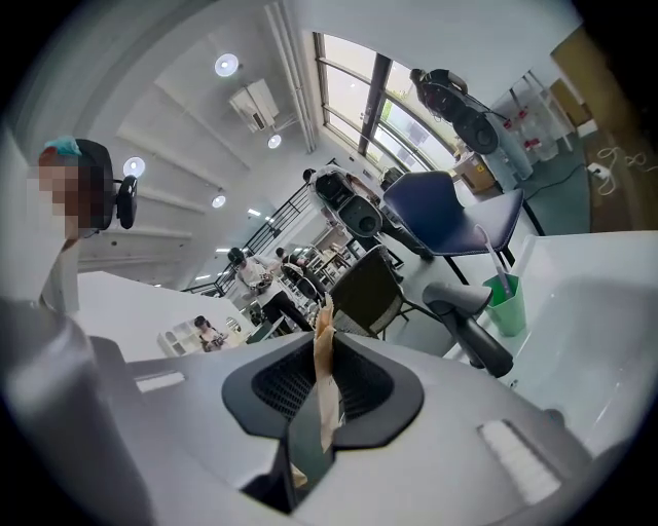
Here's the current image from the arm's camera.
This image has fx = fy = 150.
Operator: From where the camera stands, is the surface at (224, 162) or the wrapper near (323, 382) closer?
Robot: The wrapper near (323, 382) is the nearer one.
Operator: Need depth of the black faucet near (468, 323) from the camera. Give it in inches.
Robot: I'd say 5.7 in.
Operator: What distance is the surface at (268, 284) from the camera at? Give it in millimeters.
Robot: Close to 1719 mm.
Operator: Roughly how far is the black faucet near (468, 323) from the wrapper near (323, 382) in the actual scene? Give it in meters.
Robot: Looks like 0.182 m.
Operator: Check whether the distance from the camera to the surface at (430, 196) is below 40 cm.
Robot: Nope.
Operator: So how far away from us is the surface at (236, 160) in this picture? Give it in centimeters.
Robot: Close to 419.3 cm.
